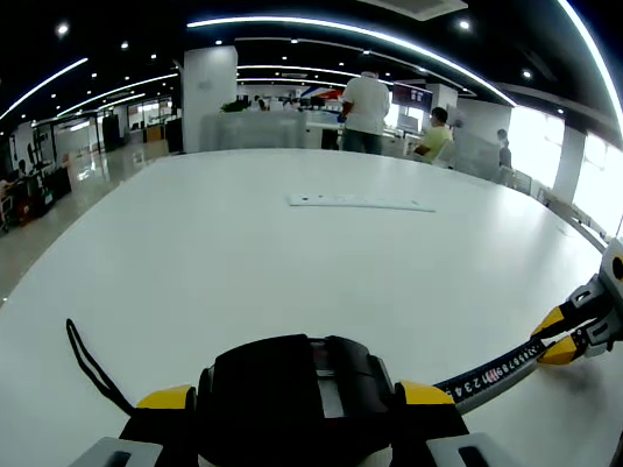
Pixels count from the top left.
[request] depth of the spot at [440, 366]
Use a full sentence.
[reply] The spot at [440, 366] lies at roughly 153 mm from the camera.
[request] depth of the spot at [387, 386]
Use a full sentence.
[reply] The spot at [387, 386] lies at roughly 78 mm from the camera.
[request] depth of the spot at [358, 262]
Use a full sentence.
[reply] The spot at [358, 262] lies at roughly 269 mm from the camera.
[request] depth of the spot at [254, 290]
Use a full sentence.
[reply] The spot at [254, 290] lies at roughly 221 mm from the camera.
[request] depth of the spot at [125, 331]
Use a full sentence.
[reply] The spot at [125, 331] lies at roughly 160 mm from the camera.
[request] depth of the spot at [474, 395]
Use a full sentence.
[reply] The spot at [474, 395] lies at roughly 125 mm from the camera.
